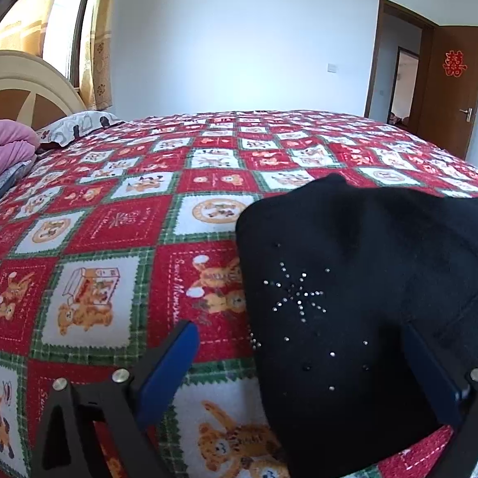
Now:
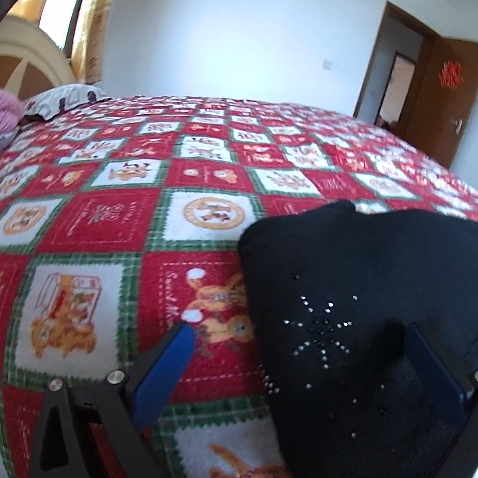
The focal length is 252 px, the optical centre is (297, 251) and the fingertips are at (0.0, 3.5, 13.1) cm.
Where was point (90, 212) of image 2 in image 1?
[110, 219]
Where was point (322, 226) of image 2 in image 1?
[308, 205]
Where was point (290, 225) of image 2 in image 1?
[276, 206]
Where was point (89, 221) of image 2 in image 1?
[110, 226]
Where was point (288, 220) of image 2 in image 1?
[274, 201]
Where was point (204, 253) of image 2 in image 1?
[209, 243]
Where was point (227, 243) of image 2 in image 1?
[230, 234]
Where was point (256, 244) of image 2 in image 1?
[246, 225]
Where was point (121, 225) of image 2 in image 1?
[137, 227]
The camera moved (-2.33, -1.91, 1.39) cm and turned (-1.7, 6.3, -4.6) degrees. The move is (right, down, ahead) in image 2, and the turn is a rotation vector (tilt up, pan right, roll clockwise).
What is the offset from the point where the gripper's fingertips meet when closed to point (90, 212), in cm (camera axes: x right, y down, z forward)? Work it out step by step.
Same point in image 1: (110, 219)
Lens distortion: too large to triangulate
Depth by eye ≈ 15.7 cm
Right of the camera ≈ -17.5 cm
Down from the camera ≈ -3.3 cm
Offset = (right, down, depth) - fingertips = (-17.5, -3.3, 15.7) - (0.0, 3.5, 13.1) = (-17.5, -6.8, 2.6) cm
Between the fingers? no
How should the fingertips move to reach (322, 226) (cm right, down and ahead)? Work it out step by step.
Same point in image 1: (308, 205)
Lens distortion: small
With the camera's turn undone = (308, 205) rotated by (1.7, -6.3, 4.6) degrees = (284, 197)
Shift in x = 284 - 322 = -38 px
Pixels from centre = 284 - 297 = -13 px
Depth = (focal length * move right - pixels from centre * move ahead) / shift = (252 * (-2.33) - (-13) * 1.39) / (-38) = (-587.16 - (-18.07)) / (-38) = -569.09 / (-38) = 15.0 cm
Right of the camera = (x - centre x) * depth / focal length = (322 - 297) * 15.0 / 252 = 1.5 cm
Down from the camera = (y - centre y) * depth / focal length = (226 - 251) * 15.0 / 252 = -1.5 cm
Offset = (right, down, depth) - fingertips = (1.5, -1.5, 15.0) - (0.0, 3.5, 13.1) = (1.5, -5.0, 1.9) cm
Between the fingers? no
